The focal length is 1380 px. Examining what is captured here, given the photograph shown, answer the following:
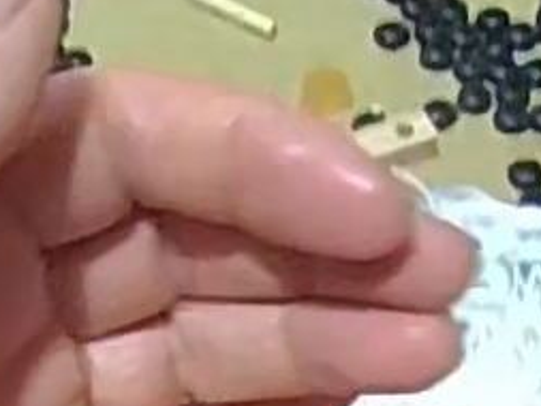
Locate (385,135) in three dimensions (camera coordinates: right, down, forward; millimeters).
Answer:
(32, -19, 401)

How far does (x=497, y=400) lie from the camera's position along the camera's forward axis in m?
0.330

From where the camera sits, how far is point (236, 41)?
42.7 cm

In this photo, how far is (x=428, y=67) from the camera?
423 millimetres

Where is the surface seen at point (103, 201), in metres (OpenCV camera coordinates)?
(-0.023, 0.000, 0.193)

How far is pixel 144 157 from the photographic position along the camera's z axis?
19.1 cm

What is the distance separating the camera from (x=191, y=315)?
0.701ft

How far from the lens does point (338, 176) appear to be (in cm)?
18.5

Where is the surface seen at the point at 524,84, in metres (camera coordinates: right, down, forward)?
(0.073, -0.034, 0.420)

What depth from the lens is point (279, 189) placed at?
7.32 inches

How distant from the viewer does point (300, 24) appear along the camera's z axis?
1.415 ft

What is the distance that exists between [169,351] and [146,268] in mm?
16

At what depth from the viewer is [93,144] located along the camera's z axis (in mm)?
190

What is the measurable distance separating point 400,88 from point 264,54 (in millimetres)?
42
